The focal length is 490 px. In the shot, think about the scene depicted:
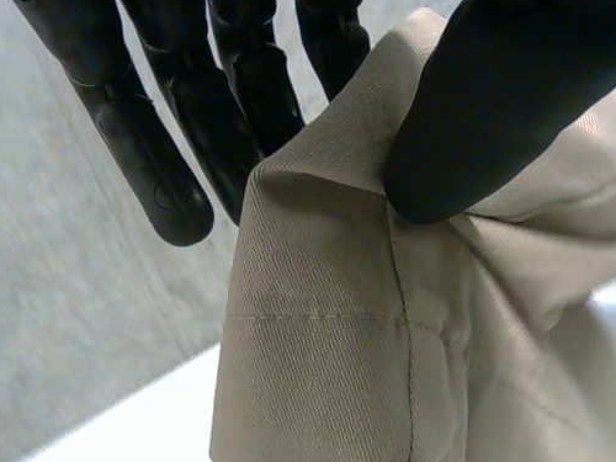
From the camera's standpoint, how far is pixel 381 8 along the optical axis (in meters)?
0.896

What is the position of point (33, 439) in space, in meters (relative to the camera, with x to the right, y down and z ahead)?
(-0.368, 0.280, 0.645)

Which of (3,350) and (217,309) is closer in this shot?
(3,350)

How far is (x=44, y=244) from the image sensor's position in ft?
2.116

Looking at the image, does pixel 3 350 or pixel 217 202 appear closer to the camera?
pixel 3 350

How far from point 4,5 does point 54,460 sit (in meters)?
0.580

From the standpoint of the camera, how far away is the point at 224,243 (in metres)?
0.766

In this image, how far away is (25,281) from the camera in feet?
2.083

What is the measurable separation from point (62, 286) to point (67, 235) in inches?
2.72

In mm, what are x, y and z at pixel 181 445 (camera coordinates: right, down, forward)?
(-136, 230, 516)

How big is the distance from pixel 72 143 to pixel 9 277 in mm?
194

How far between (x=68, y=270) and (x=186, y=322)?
7.25 inches

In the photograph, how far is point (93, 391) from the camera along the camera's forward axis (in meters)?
0.678

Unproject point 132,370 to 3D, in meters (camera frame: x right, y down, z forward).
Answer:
(-0.256, 0.203, 0.703)

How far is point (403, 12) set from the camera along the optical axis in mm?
920

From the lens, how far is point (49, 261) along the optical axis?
0.649m

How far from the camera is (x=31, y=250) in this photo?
0.637 meters

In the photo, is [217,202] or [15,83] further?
[217,202]

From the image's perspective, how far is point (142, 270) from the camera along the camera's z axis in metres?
0.706

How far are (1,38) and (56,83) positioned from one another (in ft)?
0.253

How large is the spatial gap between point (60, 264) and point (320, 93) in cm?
49.3
